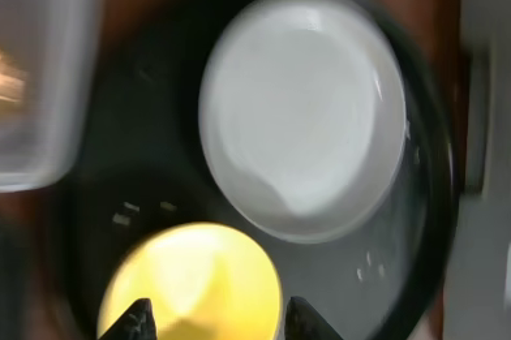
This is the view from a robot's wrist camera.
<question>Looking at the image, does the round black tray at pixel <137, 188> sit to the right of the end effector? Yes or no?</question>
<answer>No</answer>
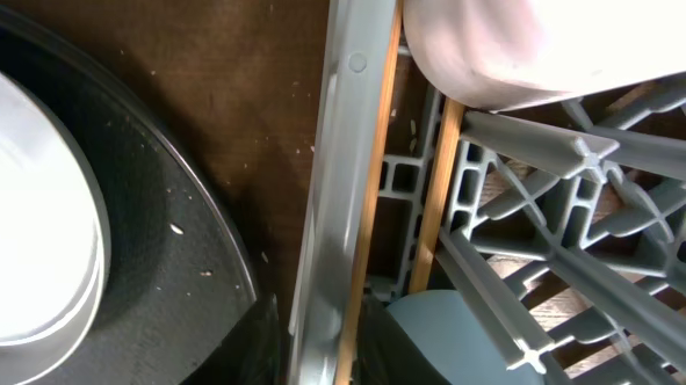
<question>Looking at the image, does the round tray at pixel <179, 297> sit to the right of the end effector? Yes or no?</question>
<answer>No</answer>
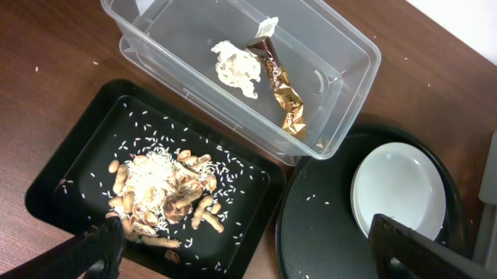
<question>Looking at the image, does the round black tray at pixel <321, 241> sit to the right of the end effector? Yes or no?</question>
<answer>Yes</answer>
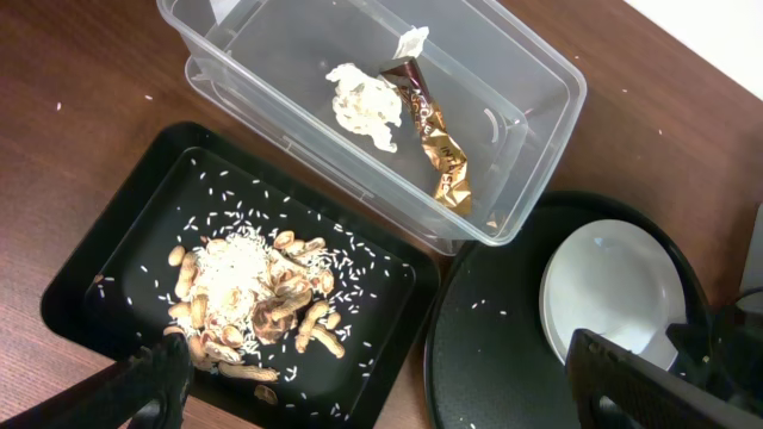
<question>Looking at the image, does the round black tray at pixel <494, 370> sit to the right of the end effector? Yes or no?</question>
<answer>Yes</answer>
